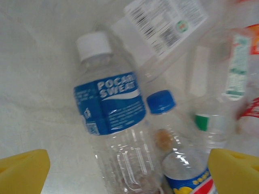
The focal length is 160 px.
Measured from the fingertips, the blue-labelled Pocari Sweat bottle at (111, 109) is 4.8 centimeters away.
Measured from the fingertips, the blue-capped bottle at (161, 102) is 9.1 centimeters away.
